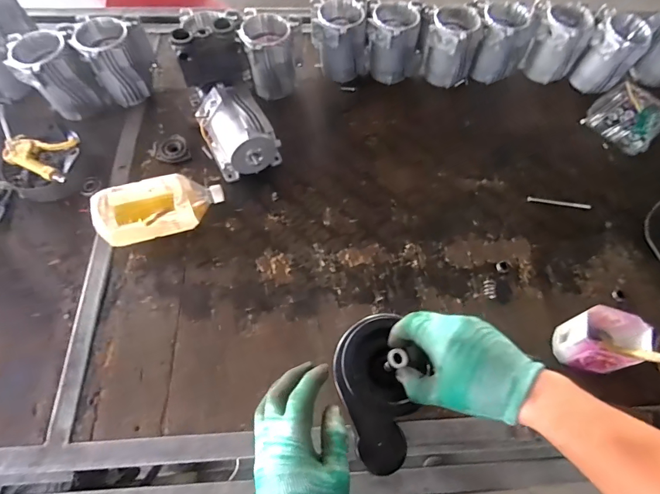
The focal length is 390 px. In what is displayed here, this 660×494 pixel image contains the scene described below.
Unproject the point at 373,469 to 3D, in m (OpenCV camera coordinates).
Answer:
(0.046, 0.236, 0.407)

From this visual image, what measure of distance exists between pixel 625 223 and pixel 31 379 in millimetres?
1071

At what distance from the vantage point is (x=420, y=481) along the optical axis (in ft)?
1.80

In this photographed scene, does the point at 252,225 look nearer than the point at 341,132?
Yes

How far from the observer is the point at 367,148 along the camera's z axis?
2.711 ft

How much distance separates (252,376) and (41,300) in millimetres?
376

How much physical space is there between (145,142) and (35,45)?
0.785ft

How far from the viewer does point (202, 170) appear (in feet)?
2.60

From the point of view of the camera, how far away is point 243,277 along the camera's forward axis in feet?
2.30

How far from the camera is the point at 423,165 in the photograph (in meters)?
0.83

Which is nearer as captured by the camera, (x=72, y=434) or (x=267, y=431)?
(x=267, y=431)

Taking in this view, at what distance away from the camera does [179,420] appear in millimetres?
585

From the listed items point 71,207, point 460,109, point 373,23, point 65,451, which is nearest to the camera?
point 65,451

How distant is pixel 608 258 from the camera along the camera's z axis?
0.71 metres

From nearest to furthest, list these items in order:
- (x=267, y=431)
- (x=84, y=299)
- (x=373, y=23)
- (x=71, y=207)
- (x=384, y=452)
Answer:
(x=267, y=431) < (x=384, y=452) < (x=84, y=299) < (x=71, y=207) < (x=373, y=23)

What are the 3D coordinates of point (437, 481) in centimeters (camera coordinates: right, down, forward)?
(15.3, 33.4, 54.3)

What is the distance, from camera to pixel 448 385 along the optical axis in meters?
0.36

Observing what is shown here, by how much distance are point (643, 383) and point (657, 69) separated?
76.0cm

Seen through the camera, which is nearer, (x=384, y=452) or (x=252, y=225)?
(x=384, y=452)

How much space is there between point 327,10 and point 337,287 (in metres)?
0.58

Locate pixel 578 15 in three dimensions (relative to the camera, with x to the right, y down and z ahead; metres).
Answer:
(0.553, -0.515, 0.862)

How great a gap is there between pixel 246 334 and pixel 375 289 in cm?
23.2

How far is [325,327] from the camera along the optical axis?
25.63 inches
